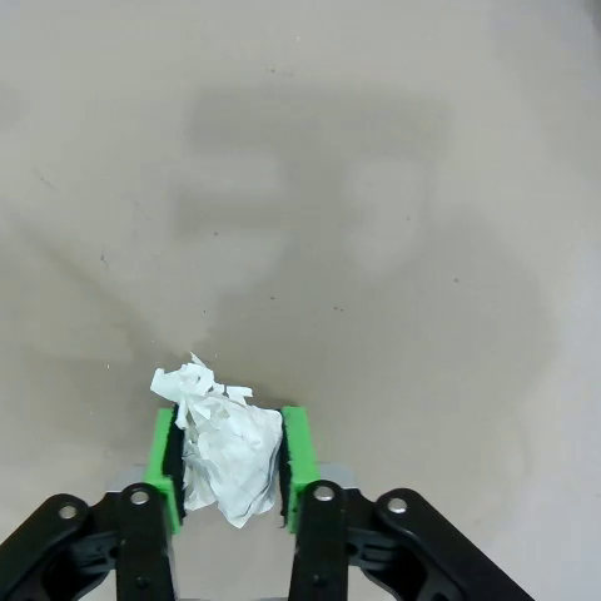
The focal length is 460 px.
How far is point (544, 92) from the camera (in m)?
0.117
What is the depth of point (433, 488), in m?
0.158
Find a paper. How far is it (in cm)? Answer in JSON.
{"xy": [233, 437], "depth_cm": 12.6}
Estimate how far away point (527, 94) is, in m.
0.118
